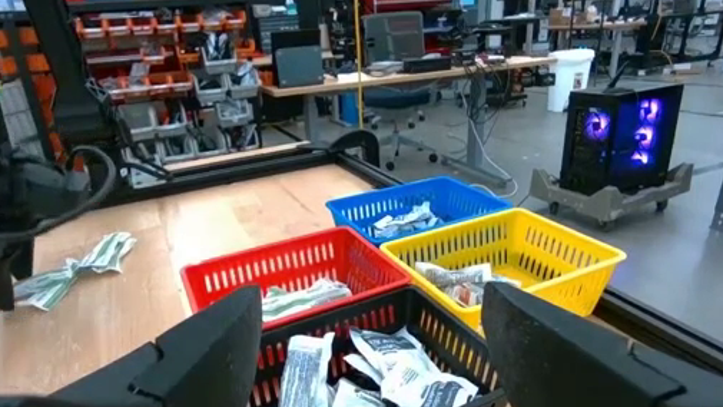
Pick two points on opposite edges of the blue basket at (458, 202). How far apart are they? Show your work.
Real size ~ 15.3 cm
Edge pixels: (339, 226), (484, 193)
Size in the image = sqrt((484 - 339)**2 + (226 - 193)**2) = 149 px
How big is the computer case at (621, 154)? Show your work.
Real size ~ 50.2 cm
Edge pixels: (621, 89), (621, 191)
Size in the image = 191 - 89 = 102 px
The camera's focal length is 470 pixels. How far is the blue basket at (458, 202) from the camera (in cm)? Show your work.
Distance = focal length * real size / size in the image = 470 * 15.3 / 149 = 48.3 cm
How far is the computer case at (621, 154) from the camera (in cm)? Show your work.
Distance = focal length * real size / size in the image = 470 * 50.2 / 102 = 231.3 cm
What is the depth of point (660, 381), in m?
0.061
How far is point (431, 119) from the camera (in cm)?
442.2
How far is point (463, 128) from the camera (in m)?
4.020
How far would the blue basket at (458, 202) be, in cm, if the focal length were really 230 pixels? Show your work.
Distance = focal length * real size / size in the image = 230 * 15.3 / 149 = 23.6 cm
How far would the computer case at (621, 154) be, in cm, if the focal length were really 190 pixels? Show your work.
Distance = focal length * real size / size in the image = 190 * 50.2 / 102 = 93.5 cm
